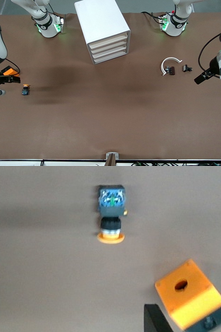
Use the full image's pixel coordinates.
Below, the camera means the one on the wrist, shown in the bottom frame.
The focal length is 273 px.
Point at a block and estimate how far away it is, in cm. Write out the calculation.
Pixel: (189, 294)
Edges: (170, 315), (213, 286)
Size in pixels = √((213 − 170)² + (315 − 286)²) = 52 px
True size ≈ 6.9 cm
Distance = focal length × true size / size in pixels = 273 × 6.9 / 52 = 36.2 cm
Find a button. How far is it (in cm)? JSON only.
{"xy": [112, 212], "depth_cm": 37.2}
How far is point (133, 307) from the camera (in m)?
0.452
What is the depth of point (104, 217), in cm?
38.8
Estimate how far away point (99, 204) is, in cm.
38.6
